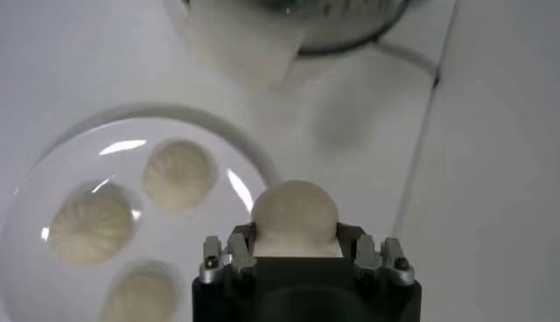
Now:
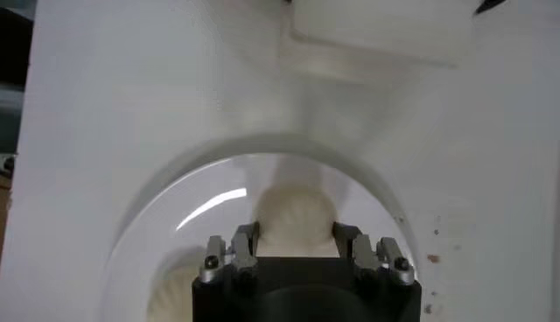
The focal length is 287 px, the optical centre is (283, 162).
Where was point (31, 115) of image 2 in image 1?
out of view
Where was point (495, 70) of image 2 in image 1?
[362, 133]
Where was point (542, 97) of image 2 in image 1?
[387, 162]
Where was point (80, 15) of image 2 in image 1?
out of view
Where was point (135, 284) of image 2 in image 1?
[38, 201]
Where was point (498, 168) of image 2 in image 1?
[344, 200]
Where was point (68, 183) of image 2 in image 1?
[7, 105]
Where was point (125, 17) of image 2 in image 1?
out of view
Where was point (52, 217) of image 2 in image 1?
out of view
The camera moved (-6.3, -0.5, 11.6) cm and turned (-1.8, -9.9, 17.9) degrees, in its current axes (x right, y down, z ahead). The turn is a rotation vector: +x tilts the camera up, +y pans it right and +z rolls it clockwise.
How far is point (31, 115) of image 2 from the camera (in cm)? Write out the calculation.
Same point in image 1: out of view, so can't triangulate
Estimated depth ~ 29.1 cm
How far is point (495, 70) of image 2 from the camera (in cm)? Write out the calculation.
Same point in image 1: (362, 133)
Lens distortion: small
Without the rotation = (362, 133) rotated by (1.8, 9.9, -17.9) degrees = (403, 89)
Disparity in x = 403 - 495 = -92 px
Pixels from centre = 403 - 283 = 120 px
Depth = (focal length * move right - pixels from centre * move ahead) / disparity = (287 * (-6.3) - 120 * 11.6) / (-92) = (-1808.1 - 1392) / (-92) = -3200.1 / (-92) = 34.8 cm
